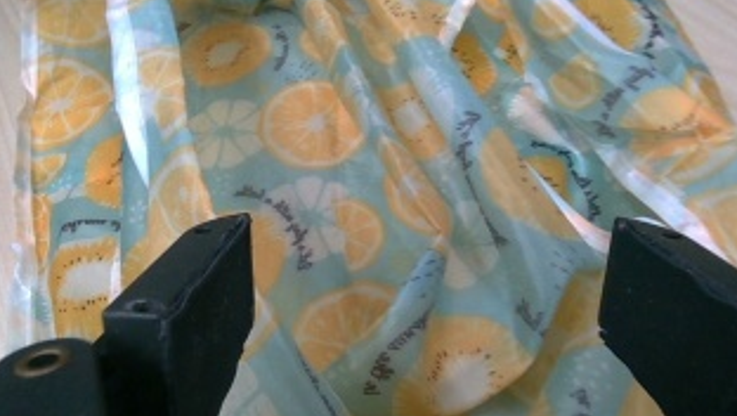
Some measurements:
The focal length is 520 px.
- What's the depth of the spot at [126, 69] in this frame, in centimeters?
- Its depth is about 14.7 cm.
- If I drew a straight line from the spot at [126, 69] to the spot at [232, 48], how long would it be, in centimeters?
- roughly 13.0 cm
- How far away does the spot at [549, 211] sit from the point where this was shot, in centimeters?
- Somewhere near 16.4 cm.
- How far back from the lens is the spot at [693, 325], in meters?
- I'd estimate 0.074 m.
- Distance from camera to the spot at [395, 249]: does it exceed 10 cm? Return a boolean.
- True
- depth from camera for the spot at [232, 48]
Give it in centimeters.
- 26.9 cm, roughly.
